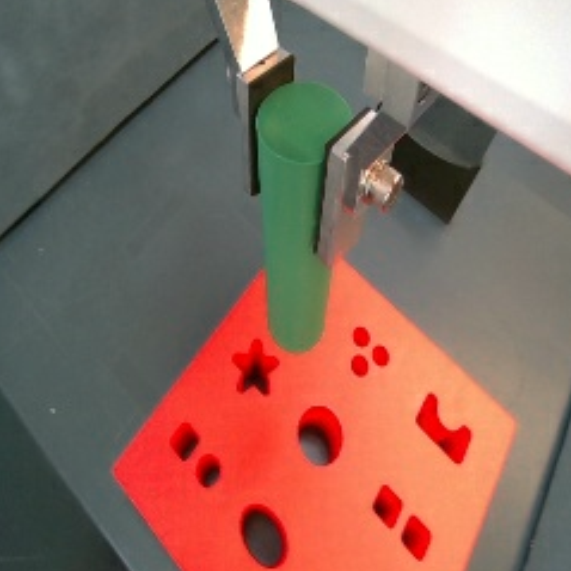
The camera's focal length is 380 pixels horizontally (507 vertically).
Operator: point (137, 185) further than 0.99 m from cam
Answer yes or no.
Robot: No.
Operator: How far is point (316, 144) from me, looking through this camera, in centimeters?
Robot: 12.3
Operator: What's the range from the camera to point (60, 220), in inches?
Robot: 15.8
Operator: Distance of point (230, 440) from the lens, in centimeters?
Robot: 28.5
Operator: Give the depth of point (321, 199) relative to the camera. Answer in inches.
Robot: 5.2
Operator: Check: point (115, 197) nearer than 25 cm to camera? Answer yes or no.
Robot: No.
